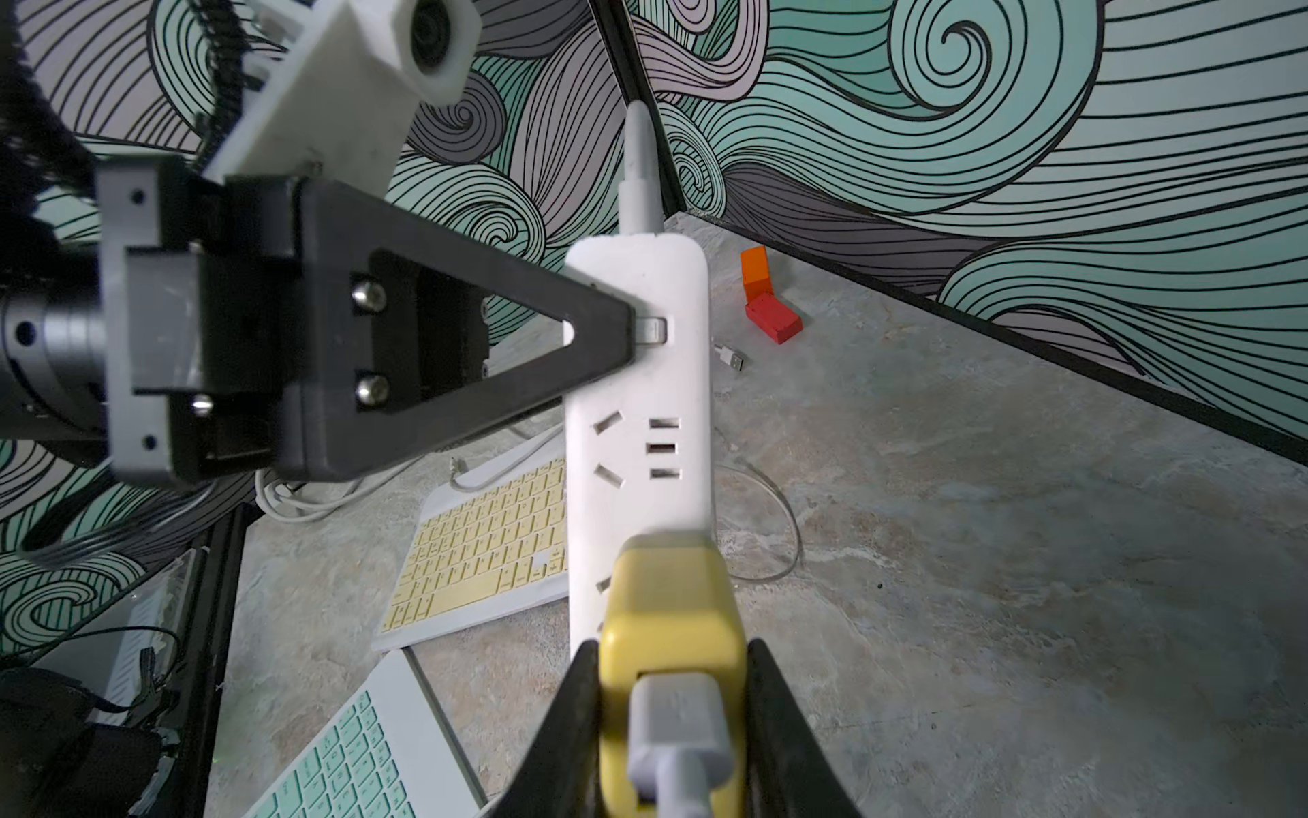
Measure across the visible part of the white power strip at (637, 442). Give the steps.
Physical span ≈ 3.9 cm
Opposite edges: (566, 444), (709, 441)
Span in the image = √((709 - 566)² + (444 - 441)²) = 143 px
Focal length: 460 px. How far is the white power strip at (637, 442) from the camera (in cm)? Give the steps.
Depth = focal length × physical span / span in the image = 460 × 3.9 / 143 = 12.5 cm
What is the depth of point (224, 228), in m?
0.103
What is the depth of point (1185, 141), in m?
0.256
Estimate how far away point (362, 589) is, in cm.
44.4
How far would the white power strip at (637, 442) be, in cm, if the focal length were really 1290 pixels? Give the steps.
Depth = focal length × physical span / span in the image = 1290 × 3.9 / 143 = 35.2 cm
